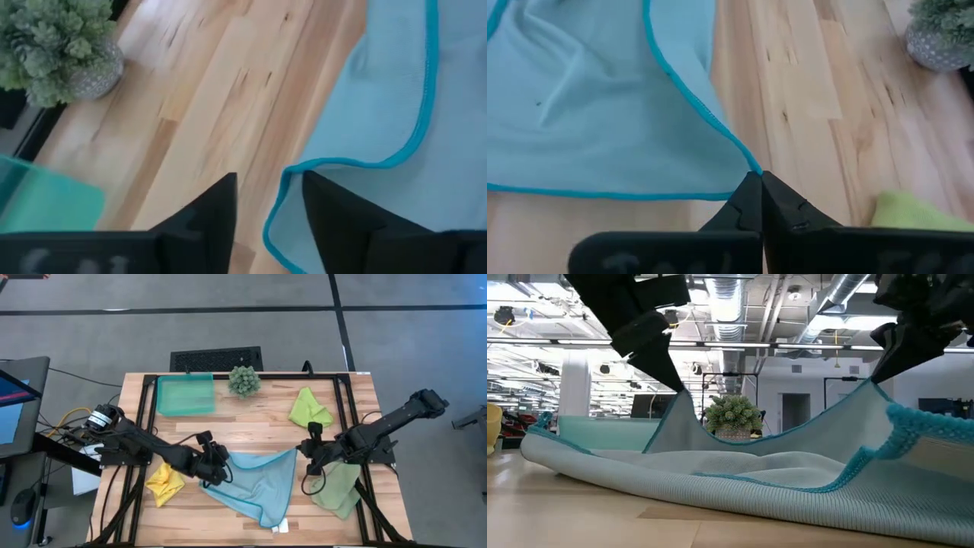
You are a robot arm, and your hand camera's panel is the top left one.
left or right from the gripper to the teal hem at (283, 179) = right
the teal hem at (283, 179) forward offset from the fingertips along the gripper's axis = 0.084 m
